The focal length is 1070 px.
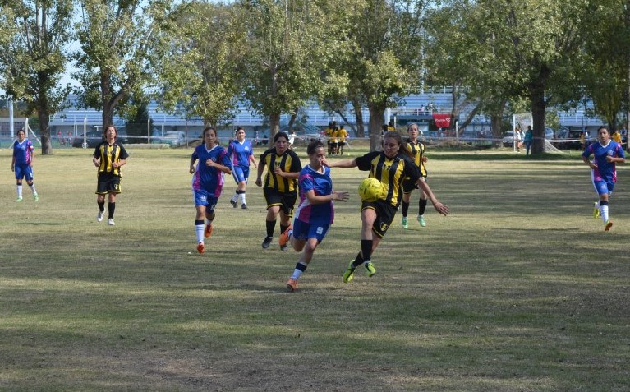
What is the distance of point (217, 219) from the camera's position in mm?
20531

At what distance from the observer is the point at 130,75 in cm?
6325

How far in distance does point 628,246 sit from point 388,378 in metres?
9.16

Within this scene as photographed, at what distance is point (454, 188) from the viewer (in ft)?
99.6

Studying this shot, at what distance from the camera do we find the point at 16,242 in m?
16.1

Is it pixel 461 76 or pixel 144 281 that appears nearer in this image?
pixel 144 281

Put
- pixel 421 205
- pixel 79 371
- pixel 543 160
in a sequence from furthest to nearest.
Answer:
pixel 543 160 > pixel 421 205 > pixel 79 371

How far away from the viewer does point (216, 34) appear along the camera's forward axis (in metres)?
75.5

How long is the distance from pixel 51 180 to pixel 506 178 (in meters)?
15.4

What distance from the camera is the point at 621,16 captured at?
57.0 m

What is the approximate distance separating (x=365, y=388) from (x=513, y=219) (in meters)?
13.7

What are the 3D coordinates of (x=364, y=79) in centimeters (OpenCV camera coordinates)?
(310, -734, 6750)

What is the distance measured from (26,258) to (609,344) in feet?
27.8

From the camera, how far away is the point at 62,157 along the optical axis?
5688 centimetres

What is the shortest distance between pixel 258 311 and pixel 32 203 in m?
16.6

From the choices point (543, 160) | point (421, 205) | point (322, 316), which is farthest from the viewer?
point (543, 160)

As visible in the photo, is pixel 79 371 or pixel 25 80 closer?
pixel 79 371

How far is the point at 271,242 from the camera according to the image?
53.0 ft

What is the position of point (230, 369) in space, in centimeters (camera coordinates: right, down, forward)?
(-59, 121, 746)

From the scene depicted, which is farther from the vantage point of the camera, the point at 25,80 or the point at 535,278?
the point at 25,80

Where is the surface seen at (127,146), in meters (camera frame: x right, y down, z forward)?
(-13.30, -3.50, 76.19)

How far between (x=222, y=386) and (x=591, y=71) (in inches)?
2072

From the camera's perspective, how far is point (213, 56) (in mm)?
74875
